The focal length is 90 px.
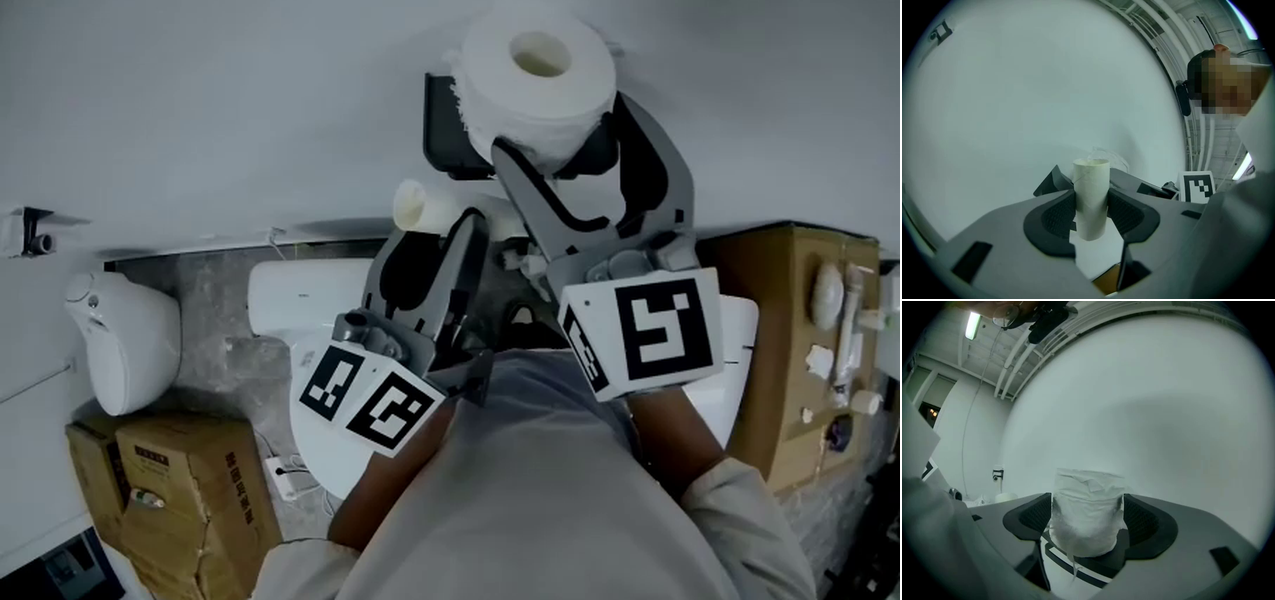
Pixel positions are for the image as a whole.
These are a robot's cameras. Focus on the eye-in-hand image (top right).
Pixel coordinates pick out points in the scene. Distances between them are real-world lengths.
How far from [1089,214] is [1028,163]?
168 mm

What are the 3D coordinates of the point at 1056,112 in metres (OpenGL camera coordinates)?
(-0.078, 0.086, -0.197)

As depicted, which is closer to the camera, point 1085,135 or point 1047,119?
point 1047,119

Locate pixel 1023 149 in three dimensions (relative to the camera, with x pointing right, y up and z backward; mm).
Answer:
(-145, -3, -169)

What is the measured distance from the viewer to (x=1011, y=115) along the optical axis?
0.151 m

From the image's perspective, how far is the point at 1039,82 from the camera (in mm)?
171

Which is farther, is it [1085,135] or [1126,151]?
[1126,151]

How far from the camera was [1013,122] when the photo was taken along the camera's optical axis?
15.4 centimetres

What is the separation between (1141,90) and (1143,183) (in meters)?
0.460

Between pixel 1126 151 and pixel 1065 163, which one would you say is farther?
pixel 1126 151

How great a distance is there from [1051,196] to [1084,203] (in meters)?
0.035

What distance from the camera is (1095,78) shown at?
0.792ft

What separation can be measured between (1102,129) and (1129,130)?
0.422ft

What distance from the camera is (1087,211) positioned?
8.4 centimetres

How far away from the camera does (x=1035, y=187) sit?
0.598 ft

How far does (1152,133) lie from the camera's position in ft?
1.343

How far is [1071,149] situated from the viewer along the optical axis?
22.0 cm
